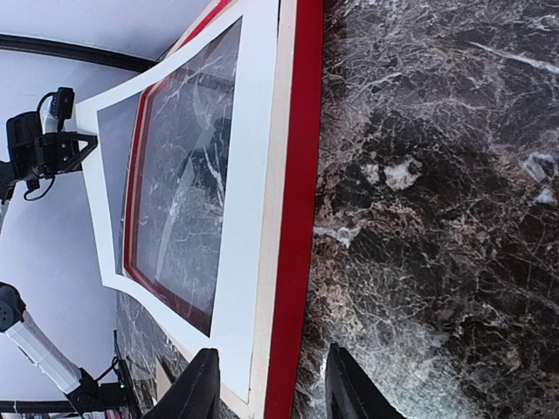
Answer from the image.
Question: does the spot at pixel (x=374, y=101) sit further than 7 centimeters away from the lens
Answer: Yes

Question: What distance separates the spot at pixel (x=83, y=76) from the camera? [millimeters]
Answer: It's about 567 millimeters away.

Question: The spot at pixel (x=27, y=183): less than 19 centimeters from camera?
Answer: No

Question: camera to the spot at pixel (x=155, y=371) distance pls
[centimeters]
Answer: Roughly 37.2 centimeters.

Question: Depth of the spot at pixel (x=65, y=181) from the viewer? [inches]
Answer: Looks like 23.3 inches.

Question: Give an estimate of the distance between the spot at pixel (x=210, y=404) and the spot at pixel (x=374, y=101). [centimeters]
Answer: My estimate is 13.6 centimeters.

